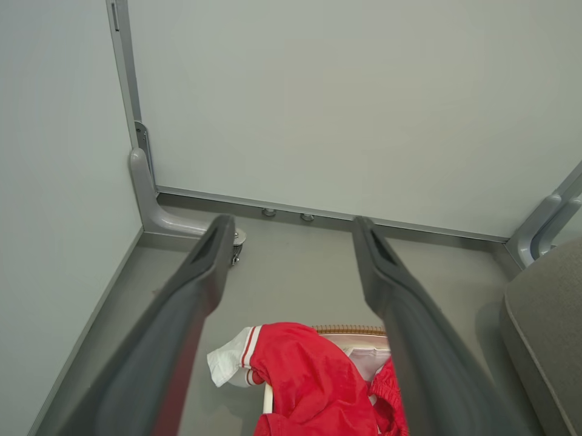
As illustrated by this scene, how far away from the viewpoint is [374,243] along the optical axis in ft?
0.309

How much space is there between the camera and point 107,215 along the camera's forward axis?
44.5cm

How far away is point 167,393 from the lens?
0.059 m

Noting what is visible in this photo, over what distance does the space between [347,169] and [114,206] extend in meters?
0.458

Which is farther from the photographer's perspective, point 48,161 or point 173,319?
point 48,161

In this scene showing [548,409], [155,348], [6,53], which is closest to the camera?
[155,348]

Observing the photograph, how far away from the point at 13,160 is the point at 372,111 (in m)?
0.537

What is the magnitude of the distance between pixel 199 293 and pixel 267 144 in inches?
22.22

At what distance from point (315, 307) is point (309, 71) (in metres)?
0.460

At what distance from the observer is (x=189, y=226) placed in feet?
1.967

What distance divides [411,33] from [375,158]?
241 mm

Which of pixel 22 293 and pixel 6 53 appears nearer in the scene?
pixel 6 53

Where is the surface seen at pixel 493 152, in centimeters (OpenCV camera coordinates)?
(43.0, -13.9, 62.2)

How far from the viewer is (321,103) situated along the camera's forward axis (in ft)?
1.817

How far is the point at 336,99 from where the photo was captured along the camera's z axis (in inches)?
21.56

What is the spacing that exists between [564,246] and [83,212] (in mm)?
755

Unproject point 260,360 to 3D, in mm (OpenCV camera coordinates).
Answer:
(-35, 171, 360)

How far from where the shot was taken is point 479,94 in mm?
540

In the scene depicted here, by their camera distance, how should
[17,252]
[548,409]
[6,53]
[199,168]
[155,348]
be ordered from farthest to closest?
1. [199,168]
2. [548,409]
3. [17,252]
4. [6,53]
5. [155,348]

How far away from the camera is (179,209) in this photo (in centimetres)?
74.6

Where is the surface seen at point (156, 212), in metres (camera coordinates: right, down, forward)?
(-0.263, -0.011, 0.574)

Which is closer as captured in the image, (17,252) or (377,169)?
(17,252)

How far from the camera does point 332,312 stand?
621 millimetres
